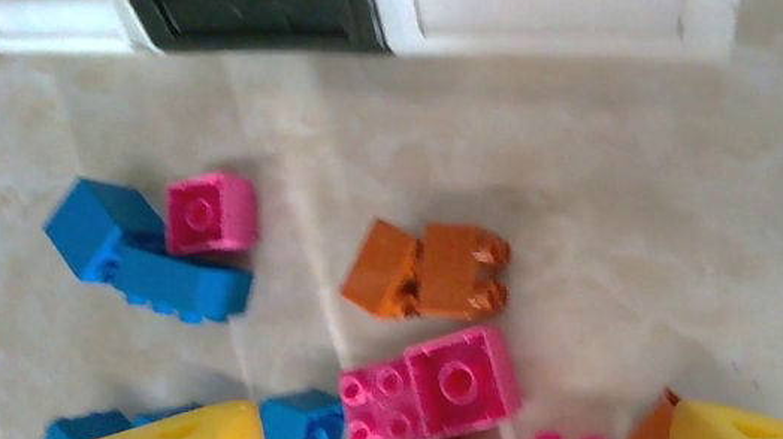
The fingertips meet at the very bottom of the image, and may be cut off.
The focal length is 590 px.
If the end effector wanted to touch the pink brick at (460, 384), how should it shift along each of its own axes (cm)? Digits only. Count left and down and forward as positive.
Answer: +0.1, +7.1, +8.9
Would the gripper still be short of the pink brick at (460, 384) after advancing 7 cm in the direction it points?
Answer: Yes
